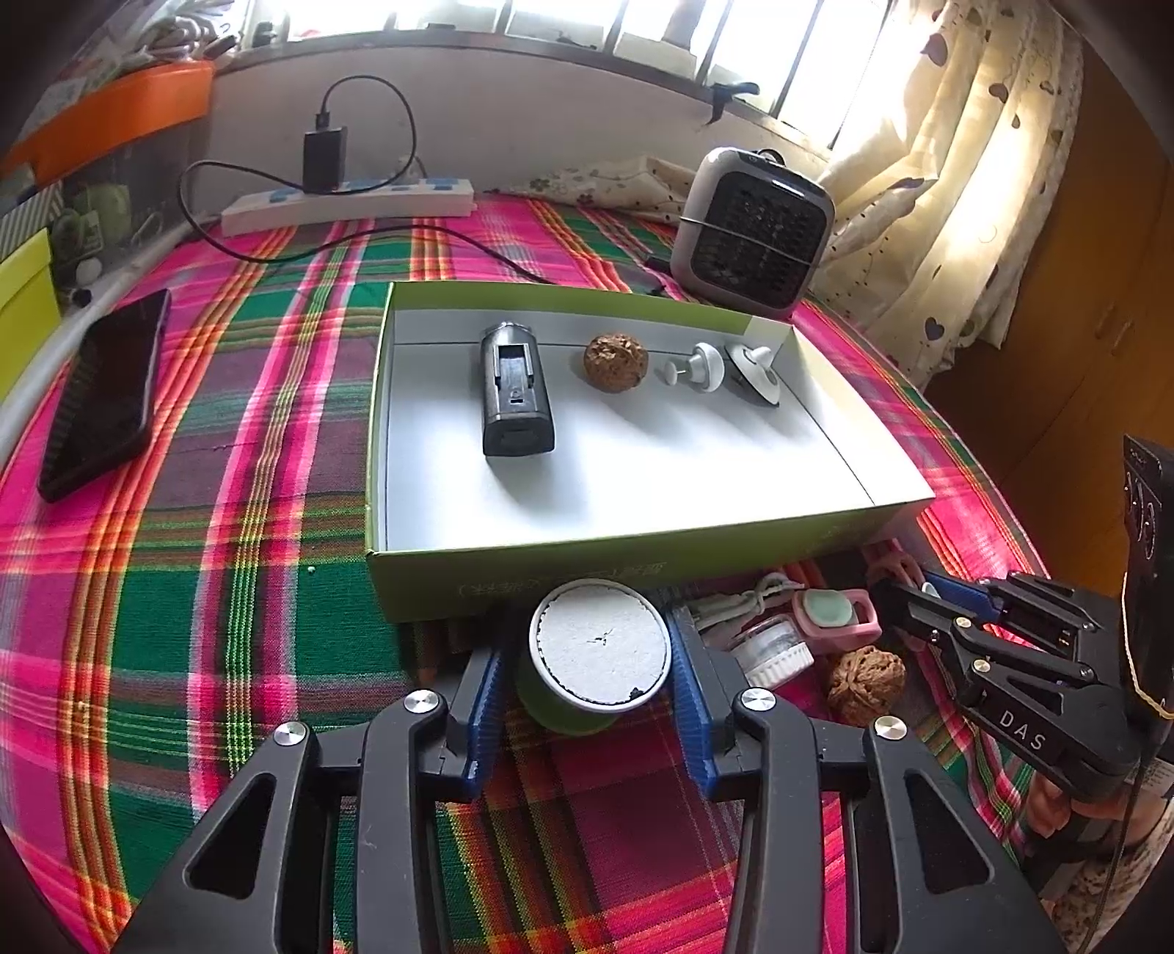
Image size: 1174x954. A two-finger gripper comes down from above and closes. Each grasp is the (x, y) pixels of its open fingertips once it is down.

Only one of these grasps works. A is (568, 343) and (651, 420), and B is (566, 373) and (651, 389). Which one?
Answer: B

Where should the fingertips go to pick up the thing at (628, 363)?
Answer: [[552, 371], [663, 386]]

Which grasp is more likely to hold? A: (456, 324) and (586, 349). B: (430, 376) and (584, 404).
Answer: B

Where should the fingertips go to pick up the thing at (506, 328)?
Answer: [[452, 398], [561, 400]]

